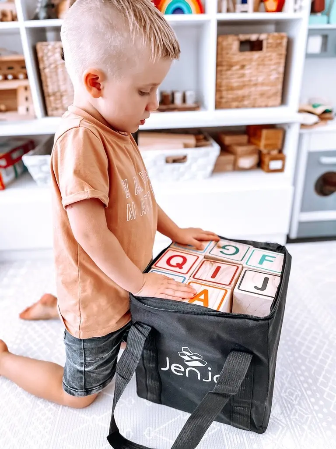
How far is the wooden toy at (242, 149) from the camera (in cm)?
143.1
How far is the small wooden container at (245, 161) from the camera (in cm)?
143.7
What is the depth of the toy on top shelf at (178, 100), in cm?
137.6
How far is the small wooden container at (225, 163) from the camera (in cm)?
145.5
